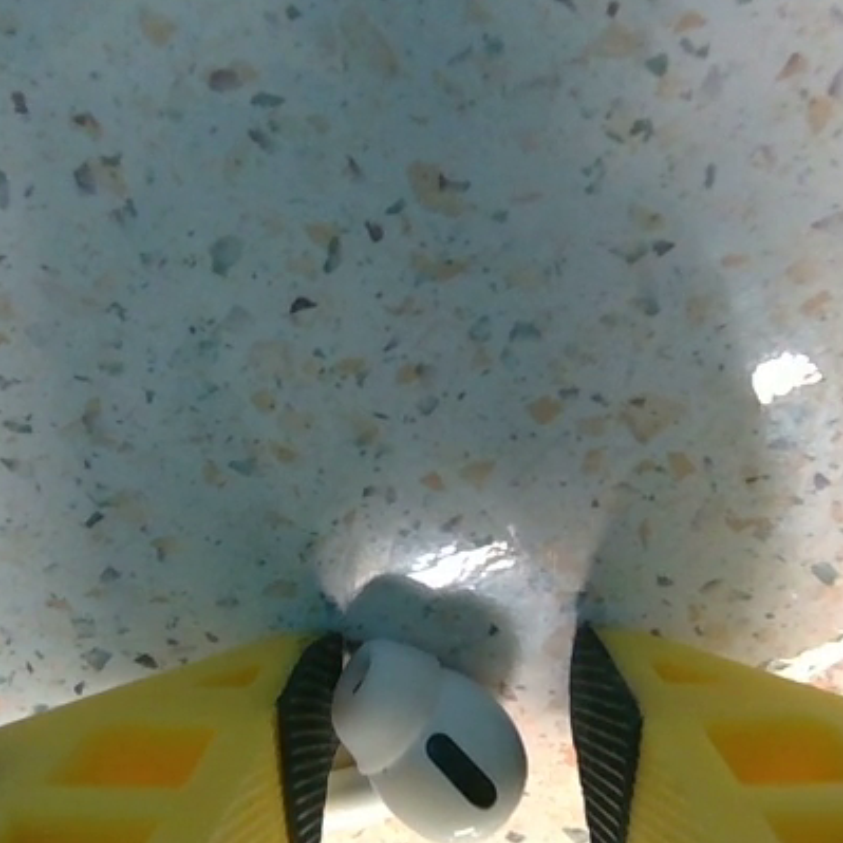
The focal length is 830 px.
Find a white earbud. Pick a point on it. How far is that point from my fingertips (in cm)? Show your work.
Where the fingertips would meet: pixel (452, 672), depth ~ 9.3 cm
White earbud: pixel (434, 742), depth ~ 8.5 cm
Forward = object depth - fingertip depth = 8.5 - 9.3 = -0.8 cm
Right of the fingertips ~ -0.2 cm
Down from the fingertips ~ 0.4 cm
Distance = sqrt(forward**2 + right**2 + down**2) = sqrt((-0.8)**2 + (-0.2)**2 + 0.4**2) = 0.9 cm
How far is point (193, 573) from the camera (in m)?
0.088
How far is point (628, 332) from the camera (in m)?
0.076
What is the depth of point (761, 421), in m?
0.079
